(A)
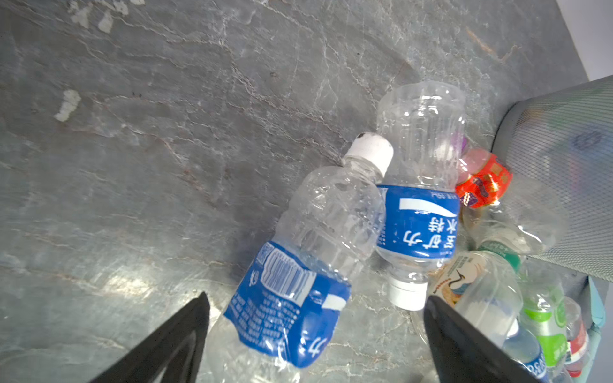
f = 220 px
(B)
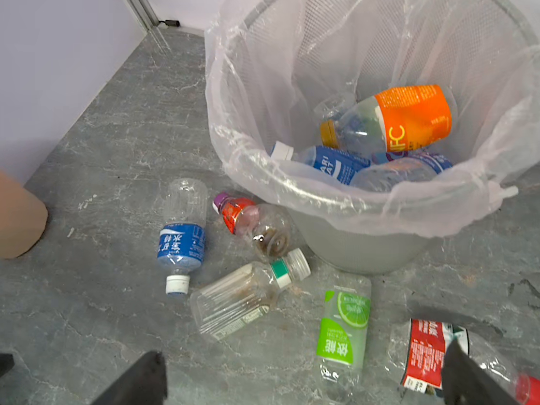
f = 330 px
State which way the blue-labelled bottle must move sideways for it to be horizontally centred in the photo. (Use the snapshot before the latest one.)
Left
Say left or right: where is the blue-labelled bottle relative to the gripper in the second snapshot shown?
Left
